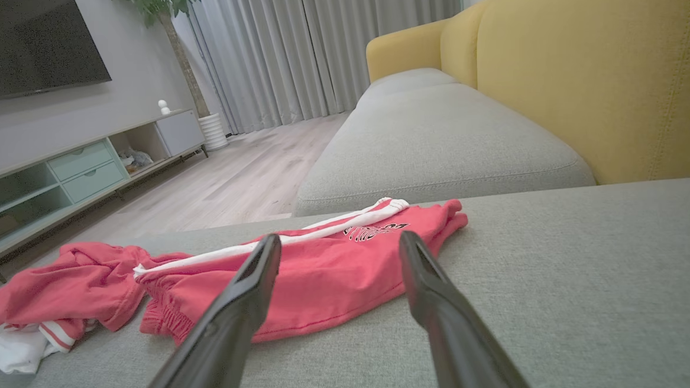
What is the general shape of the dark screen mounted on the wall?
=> The screen appears to be rectangular, although it is partly cut off by the edge of the image.
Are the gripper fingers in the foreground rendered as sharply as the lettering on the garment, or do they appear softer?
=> The gripper fingers appear softer and somewhat blurred.
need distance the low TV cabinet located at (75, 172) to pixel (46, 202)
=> 0.26 m
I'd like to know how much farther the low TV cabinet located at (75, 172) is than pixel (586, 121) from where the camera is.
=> 1.23 m
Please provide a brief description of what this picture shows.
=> The picture shows a living room seen from a gripper's viewpoint, with red and white clothing lying on a grey and yellow sofa, and a cabinet, a television and a potted plant in the background.
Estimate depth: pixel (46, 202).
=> 1.74 m
